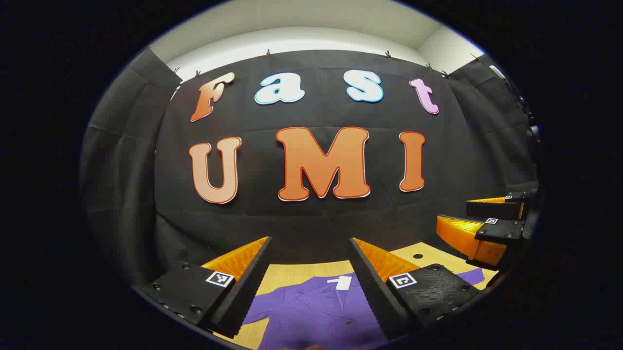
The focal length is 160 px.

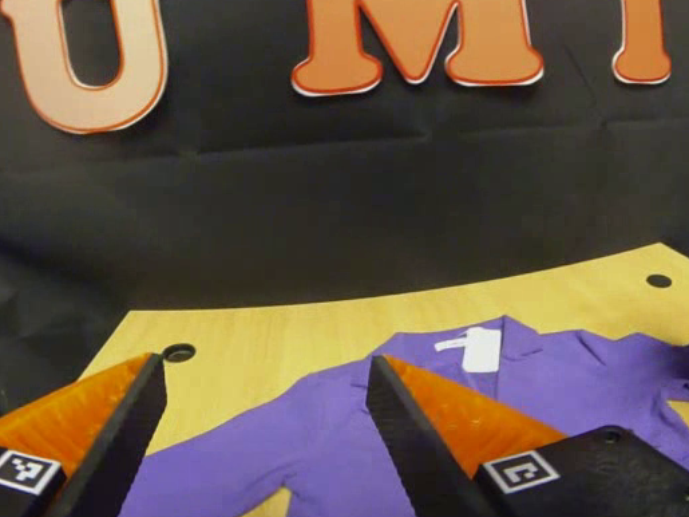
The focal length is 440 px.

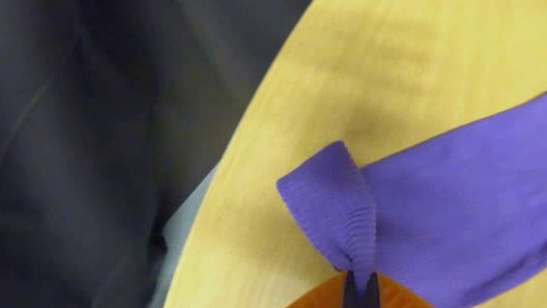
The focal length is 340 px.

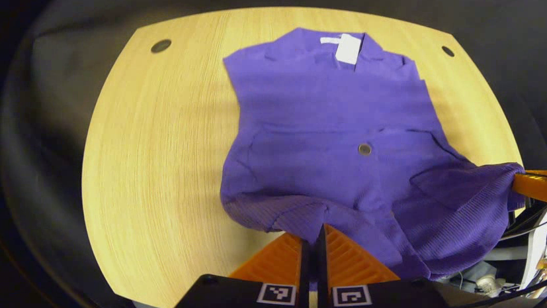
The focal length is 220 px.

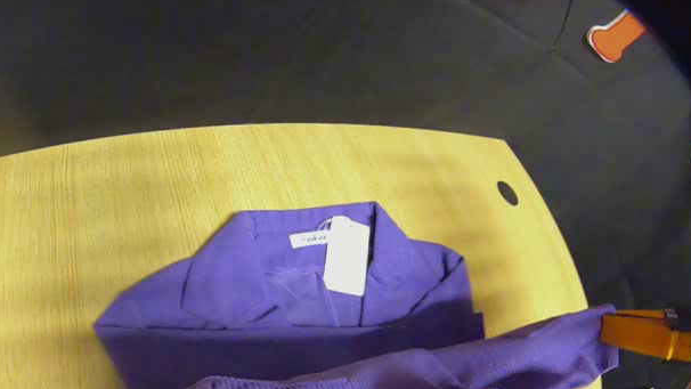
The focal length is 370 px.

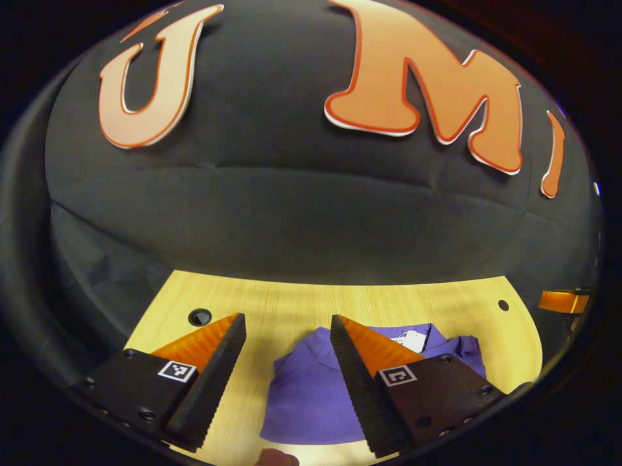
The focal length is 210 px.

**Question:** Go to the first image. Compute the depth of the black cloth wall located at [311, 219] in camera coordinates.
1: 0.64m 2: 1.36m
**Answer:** 1

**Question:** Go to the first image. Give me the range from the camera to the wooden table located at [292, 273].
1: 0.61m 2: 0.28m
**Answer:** 1

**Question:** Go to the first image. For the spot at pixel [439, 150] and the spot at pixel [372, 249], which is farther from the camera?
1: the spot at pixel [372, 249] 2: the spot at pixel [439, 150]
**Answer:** 2

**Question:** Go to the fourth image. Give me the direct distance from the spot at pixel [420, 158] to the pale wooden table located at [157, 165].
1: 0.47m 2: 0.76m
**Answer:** 1

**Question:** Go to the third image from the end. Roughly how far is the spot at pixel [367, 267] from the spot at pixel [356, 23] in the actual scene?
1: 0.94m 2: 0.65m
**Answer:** 2

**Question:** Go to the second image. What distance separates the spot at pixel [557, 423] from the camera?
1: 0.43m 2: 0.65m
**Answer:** 1

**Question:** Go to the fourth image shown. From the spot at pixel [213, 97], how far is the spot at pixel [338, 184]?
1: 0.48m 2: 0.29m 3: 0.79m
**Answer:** 2

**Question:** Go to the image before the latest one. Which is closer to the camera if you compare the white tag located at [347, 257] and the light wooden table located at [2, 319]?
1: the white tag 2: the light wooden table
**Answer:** 2

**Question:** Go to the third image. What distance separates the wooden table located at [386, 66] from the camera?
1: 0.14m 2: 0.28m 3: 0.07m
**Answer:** 2

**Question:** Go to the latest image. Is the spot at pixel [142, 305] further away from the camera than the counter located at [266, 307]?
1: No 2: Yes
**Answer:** 2

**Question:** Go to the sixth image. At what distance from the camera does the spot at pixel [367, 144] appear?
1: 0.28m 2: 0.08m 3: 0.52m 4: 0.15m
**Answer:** 1

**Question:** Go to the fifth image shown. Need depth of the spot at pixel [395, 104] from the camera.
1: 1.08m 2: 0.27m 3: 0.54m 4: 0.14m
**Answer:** 3

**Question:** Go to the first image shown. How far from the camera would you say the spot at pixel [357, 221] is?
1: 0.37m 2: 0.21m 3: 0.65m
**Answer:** 3

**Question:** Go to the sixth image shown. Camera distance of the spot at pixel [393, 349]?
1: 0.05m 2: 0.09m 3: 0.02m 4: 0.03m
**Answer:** 2

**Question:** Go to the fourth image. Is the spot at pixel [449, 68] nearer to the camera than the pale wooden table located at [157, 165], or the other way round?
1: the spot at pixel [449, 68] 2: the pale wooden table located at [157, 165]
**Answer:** 2

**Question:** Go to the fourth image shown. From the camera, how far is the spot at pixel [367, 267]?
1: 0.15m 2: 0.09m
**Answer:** 2

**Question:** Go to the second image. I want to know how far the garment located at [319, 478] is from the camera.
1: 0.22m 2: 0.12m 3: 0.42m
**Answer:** 3

